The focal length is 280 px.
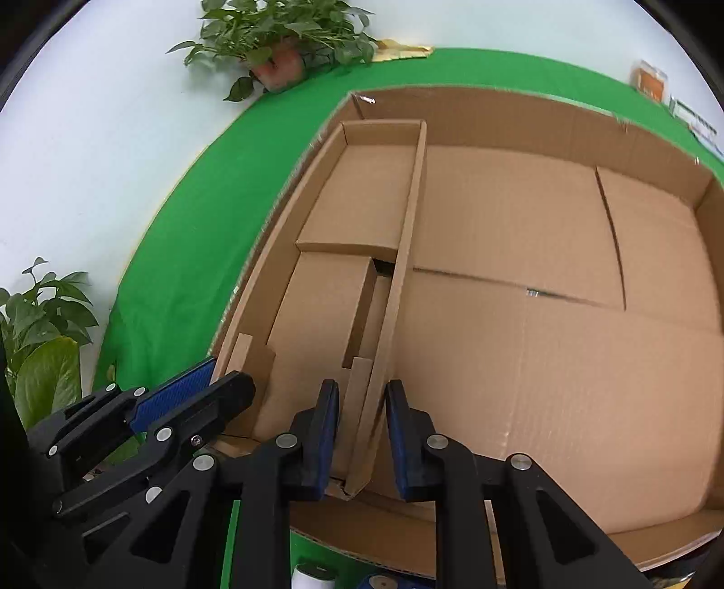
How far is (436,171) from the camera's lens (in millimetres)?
212

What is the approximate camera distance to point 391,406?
9.2 centimetres

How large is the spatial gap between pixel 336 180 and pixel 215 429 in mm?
164

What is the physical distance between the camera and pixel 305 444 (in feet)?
0.24

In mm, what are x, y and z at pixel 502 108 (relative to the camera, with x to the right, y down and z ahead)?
(110, -162, 154)

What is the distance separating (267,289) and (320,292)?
1.11 inches

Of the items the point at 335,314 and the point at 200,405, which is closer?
the point at 200,405

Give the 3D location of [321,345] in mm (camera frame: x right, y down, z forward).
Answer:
(-20, 15, 134)

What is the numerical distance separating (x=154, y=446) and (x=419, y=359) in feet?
0.47

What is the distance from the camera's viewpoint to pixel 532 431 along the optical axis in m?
0.13

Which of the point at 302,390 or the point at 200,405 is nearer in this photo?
the point at 200,405

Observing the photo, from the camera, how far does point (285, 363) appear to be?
0.444 feet

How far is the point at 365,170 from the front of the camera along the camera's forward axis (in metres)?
0.17

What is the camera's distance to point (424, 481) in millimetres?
60

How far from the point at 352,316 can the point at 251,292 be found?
52 millimetres

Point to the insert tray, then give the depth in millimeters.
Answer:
(362, 218), 151 millimeters

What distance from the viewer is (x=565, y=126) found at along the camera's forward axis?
0.454ft

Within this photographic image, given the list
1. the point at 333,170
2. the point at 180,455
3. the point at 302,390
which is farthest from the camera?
the point at 333,170
